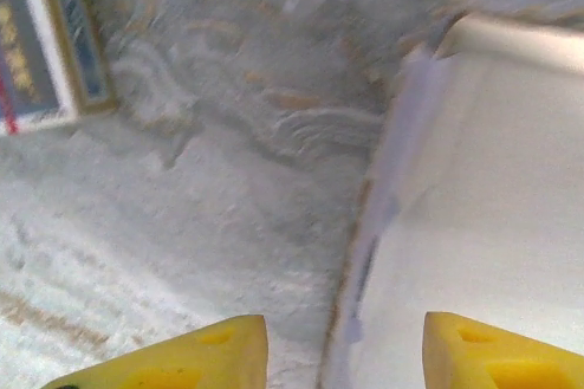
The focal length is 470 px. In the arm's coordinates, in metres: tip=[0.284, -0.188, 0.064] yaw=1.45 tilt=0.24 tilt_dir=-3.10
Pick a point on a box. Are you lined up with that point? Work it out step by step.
Box: pixel (28, 69)
Going straight down, the gripper lands at: (348, 244)
Offset right in the image: about -0.080 m
Offset up in the image: about 0.054 m
Image right, in the arm's axes = (cos(yaw), sin(yaw)) = (cos(1.45), sin(1.45)) = (0.121, 0.993)
Image up, in the arm's axes = (-sin(yaw), cos(yaw)) = (-0.993, 0.121)
Move = offset right * image right + offset up * image up = -0.080 * (0.121, 0.993) + 0.054 * (-0.993, 0.121) = (-0.063, -0.073) m
New position = tip + move = (0.284, -0.188) + (-0.063, -0.073) = (0.221, -0.261) m
Length of the move = sqrt((-0.063)^2 + (-0.073)^2) = 0.096 m
Lined up (within 0.02 m)? 0.096 >= 0.02, so no
